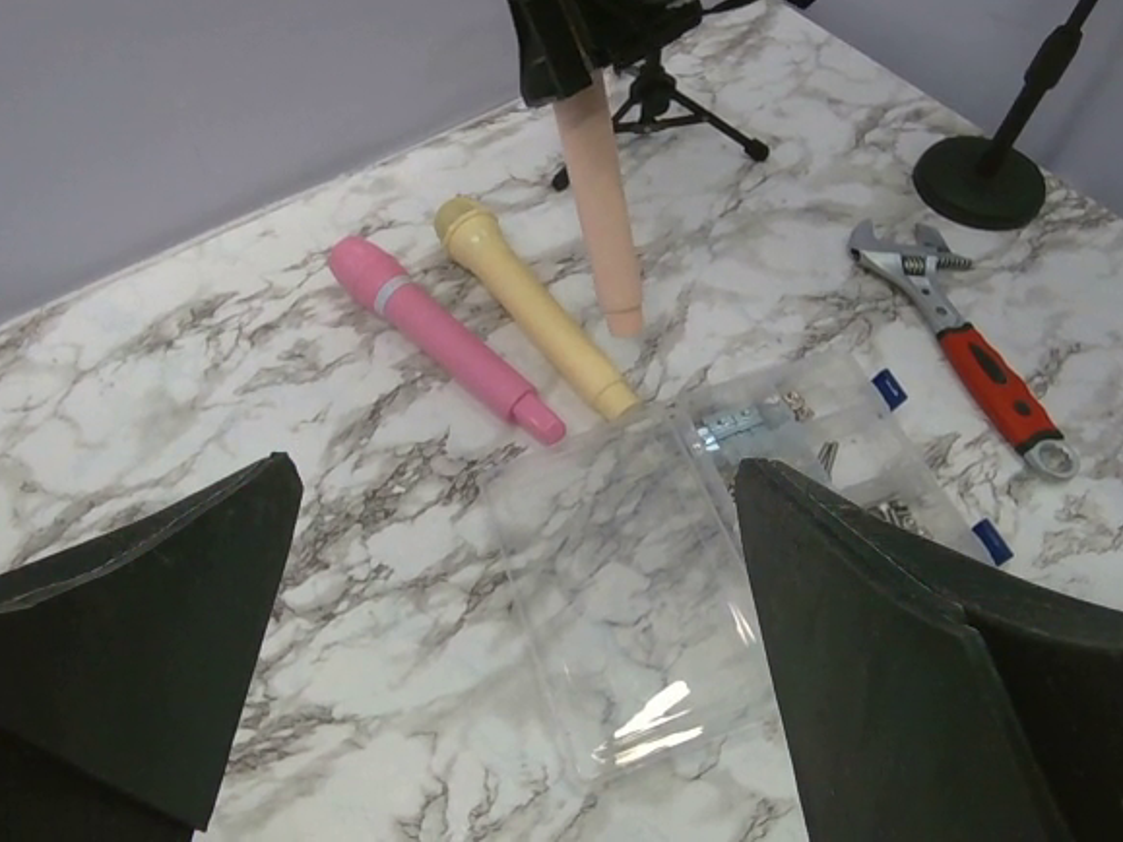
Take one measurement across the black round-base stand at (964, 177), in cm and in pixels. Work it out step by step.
True span ≈ 10.8 cm
Opposite edges: (920, 160), (1041, 208)
Span in the image = √((1041 - 920)² + (208 - 160)²) = 130 px
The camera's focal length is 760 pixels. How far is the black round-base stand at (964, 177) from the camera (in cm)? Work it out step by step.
Depth = focal length · true span / span in the image = 760 · 10.8 / 130 = 63.1 cm
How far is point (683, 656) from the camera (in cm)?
45.4
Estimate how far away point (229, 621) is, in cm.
11.8
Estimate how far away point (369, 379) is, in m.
0.567
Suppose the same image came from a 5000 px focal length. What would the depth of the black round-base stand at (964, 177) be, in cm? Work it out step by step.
Depth = focal length · true span / span in the image = 5000 · 10.8 / 130 = 415.4 cm
